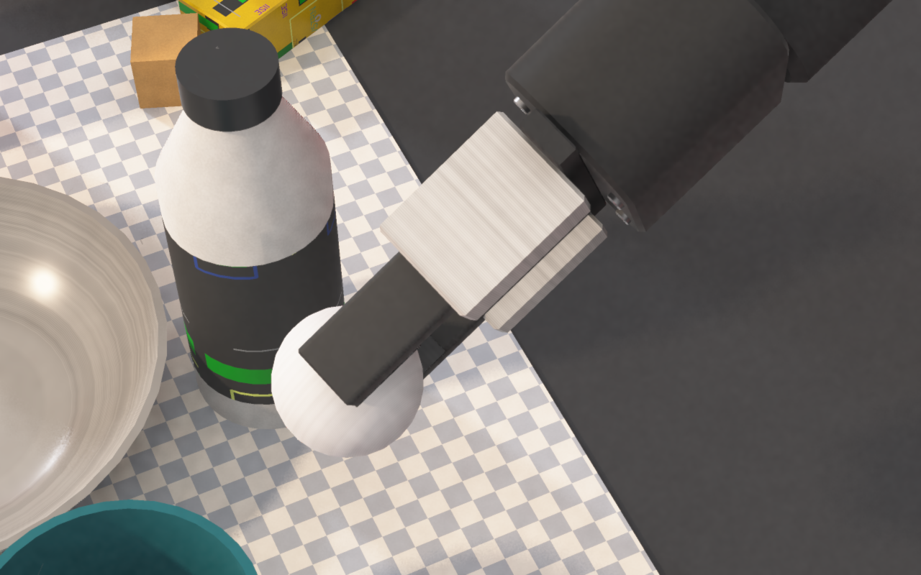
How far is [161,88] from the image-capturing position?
711 millimetres

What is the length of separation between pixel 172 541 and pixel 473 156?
165 millimetres

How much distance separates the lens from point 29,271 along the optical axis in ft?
2.127

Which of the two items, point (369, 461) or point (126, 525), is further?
point (369, 461)

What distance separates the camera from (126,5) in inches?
29.90

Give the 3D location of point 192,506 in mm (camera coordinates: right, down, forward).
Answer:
(-90, 73, 603)

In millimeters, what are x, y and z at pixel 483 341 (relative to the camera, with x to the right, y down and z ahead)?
(8, 19, 645)

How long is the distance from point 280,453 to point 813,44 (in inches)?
9.96

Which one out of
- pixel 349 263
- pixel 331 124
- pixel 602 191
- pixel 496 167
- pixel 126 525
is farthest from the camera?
pixel 331 124

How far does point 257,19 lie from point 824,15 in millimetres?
318

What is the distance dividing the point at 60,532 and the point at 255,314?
0.323 ft

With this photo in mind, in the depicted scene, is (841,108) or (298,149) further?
(841,108)

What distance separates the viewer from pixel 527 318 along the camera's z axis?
654 millimetres

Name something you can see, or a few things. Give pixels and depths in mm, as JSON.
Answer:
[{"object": "bottle", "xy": [245, 219], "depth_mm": 539}]

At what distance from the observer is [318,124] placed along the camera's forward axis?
712 millimetres

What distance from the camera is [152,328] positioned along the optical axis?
60.8cm

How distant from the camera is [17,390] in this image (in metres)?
0.628

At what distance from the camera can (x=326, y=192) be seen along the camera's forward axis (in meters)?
0.555
